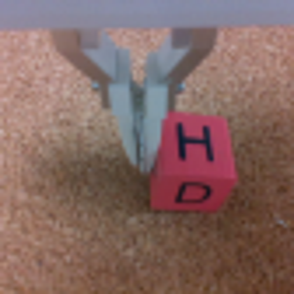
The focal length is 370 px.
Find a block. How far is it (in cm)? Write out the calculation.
Location: (194, 169)
Edge pixels: (192, 207), (198, 116)
Span in pixels = √((198 − 192)² + (207 − 116)²) = 91 px
Real span ≈ 4.4 cm
Distance = focal length × real span ÷ span in pixels = 370 × 4.4 ÷ 91 = 17.9 cm
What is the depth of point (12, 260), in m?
0.177
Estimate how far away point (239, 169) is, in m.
0.204
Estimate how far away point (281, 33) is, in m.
0.269
